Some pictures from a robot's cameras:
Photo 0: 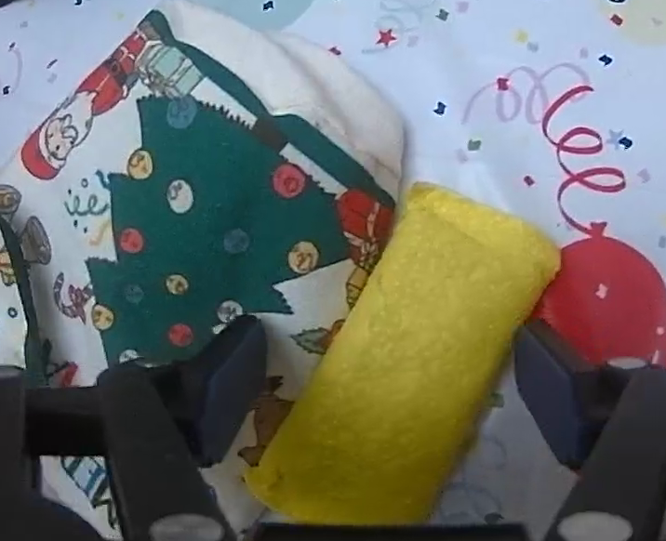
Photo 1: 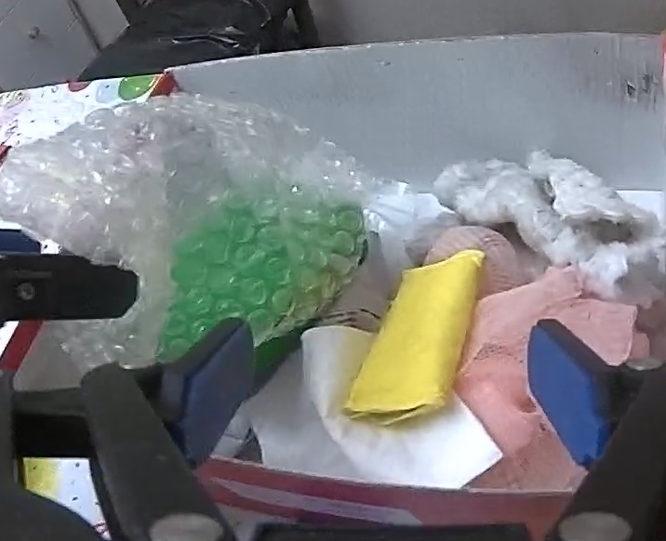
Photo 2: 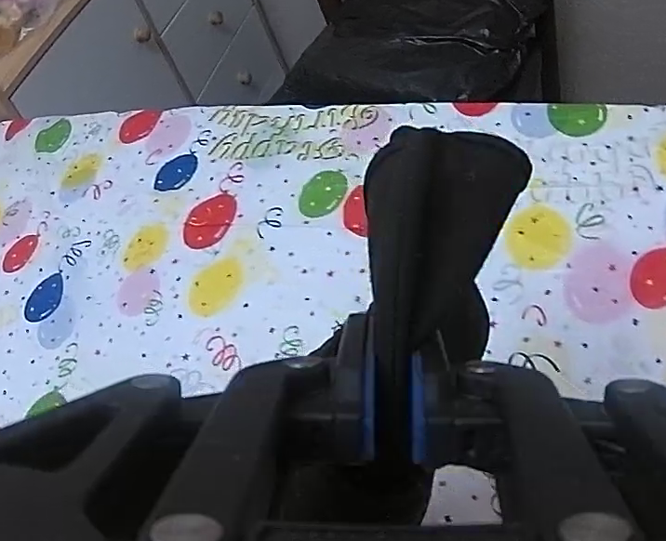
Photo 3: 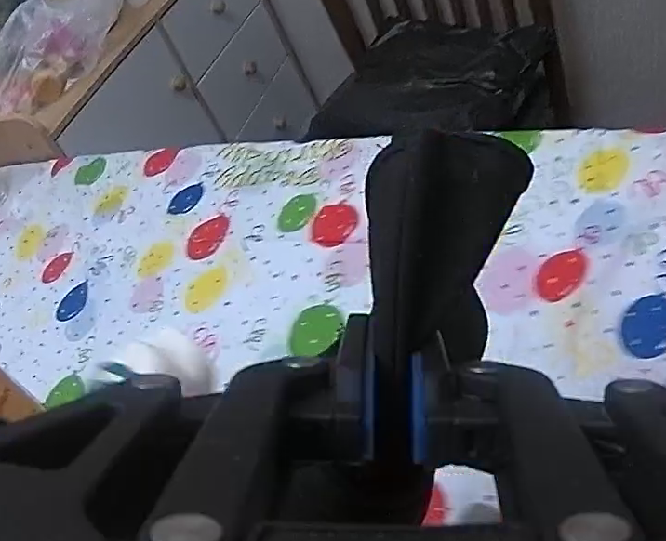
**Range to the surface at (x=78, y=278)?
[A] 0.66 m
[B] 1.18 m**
A

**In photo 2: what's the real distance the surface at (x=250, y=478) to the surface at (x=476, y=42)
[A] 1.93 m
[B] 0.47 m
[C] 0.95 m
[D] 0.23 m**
C

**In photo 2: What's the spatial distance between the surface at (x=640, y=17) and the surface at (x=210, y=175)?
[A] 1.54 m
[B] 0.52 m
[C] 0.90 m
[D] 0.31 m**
C

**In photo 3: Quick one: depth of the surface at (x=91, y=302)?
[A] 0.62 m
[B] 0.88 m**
A

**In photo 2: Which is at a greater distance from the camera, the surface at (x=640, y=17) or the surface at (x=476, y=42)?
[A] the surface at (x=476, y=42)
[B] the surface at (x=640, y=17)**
B

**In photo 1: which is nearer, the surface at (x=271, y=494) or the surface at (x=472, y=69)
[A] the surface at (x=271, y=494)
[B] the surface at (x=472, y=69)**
A

